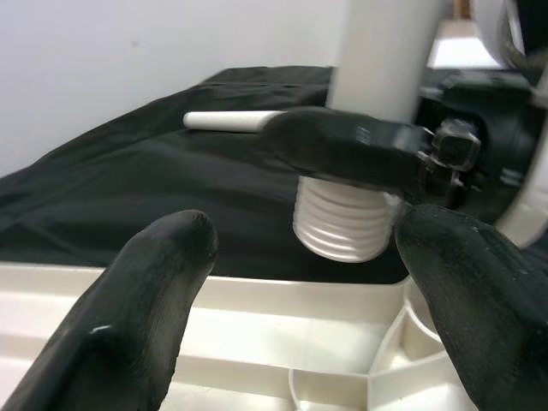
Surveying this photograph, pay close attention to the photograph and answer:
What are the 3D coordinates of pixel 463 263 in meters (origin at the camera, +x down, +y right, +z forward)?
(0.012, 0.037, 0.069)

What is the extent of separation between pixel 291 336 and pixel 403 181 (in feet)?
0.373

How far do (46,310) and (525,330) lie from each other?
26.7cm

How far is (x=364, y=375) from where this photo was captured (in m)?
0.163

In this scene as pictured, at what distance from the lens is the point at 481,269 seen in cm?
6.5

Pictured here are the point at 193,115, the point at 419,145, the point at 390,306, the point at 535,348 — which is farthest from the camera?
the point at 193,115

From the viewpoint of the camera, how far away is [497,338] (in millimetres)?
60

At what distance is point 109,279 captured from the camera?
0.063 meters

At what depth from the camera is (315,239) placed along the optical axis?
180mm

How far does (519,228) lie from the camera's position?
0.400ft

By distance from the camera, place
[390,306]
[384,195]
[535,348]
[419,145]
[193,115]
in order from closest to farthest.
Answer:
[535,348] < [419,145] < [384,195] < [390,306] < [193,115]

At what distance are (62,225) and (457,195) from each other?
0.327 m

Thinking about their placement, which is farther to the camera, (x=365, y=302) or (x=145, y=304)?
(x=365, y=302)

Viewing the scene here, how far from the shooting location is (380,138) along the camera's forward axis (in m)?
0.128

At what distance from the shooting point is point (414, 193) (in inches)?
5.18

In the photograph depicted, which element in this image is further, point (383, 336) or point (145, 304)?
point (383, 336)

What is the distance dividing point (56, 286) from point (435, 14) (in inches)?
10.83

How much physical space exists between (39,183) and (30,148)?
0.086 meters

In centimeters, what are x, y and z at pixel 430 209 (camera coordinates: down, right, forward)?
(0.1, 4.0, 9.0)

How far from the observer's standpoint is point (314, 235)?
0.179m

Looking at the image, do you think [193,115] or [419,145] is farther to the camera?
[193,115]

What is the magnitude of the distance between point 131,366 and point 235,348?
0.147 metres

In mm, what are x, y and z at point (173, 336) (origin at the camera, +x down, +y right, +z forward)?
(27, -21, 71)
